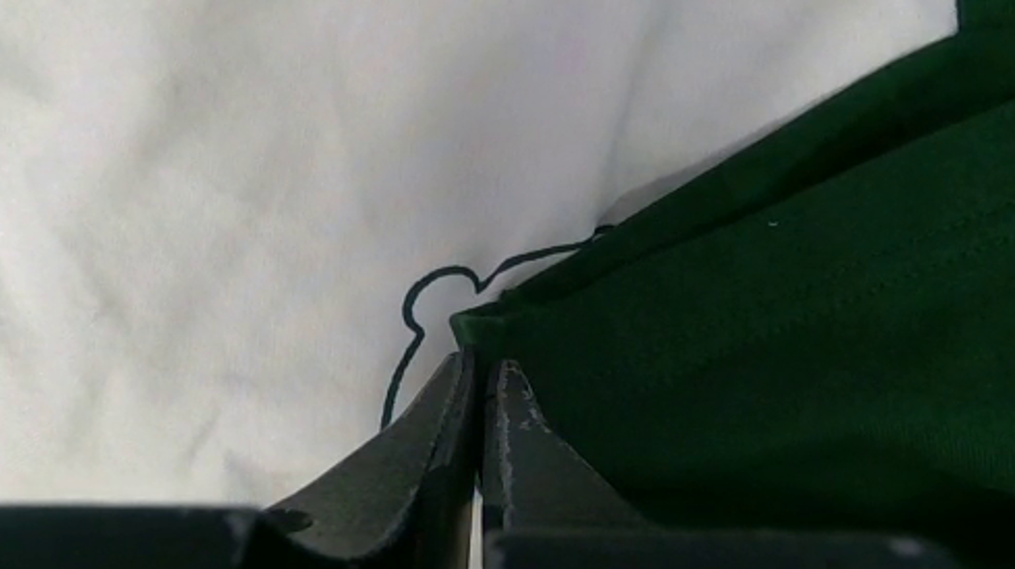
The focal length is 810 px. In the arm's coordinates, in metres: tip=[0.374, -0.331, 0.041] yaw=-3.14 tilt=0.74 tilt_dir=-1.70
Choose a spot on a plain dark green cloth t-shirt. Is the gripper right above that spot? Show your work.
Plain dark green cloth t-shirt: pixel (854, 315)
Where the gripper would land: (477, 348)
Error right in the image: about 0.071 m
Error up in the image: about 0.011 m
Image right, in the arm's axes = (cos(yaw), sin(yaw)) = (cos(-3.14), sin(-3.14)) = (-1.000, -0.002)
Image up, in the arm's axes = (-sin(yaw), cos(yaw)) = (0.002, -1.000)
Move = error right * image right + error up * image up = 0.071 * (-1.000, -0.002) + 0.011 * (0.002, -1.000) = (-0.071, -0.011) m
Target = tip + move = (0.374, -0.331) + (-0.071, -0.011) = (0.303, -0.342) m
Length of the move = sqrt((-0.071)^2 + (-0.011)^2) = 0.072 m
Lined up (within 0.02 m)? 0.072 >= 0.02, so no
